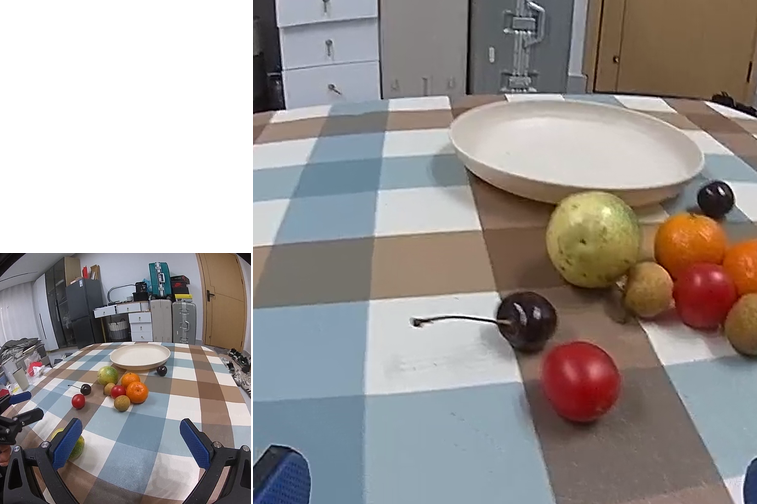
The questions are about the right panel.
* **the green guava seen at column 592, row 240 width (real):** 5 cm
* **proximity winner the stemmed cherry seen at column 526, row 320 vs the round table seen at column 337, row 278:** the stemmed cherry
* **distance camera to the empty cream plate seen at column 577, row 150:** 43 cm
